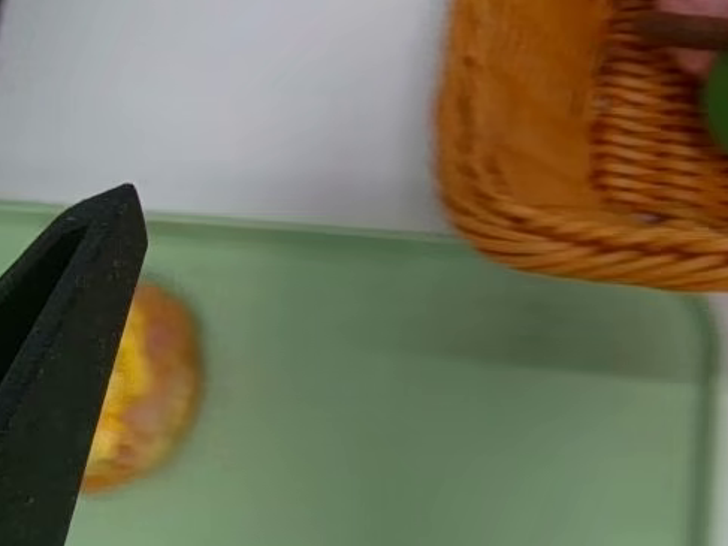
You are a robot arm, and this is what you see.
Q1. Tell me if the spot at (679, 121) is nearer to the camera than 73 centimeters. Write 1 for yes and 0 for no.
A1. 1

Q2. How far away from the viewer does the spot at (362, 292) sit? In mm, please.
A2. 357

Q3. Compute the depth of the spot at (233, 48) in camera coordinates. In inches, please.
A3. 16.2

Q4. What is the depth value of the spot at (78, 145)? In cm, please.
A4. 41.6

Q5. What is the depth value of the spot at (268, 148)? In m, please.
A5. 0.390

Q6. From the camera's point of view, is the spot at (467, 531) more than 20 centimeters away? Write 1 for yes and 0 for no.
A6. 1

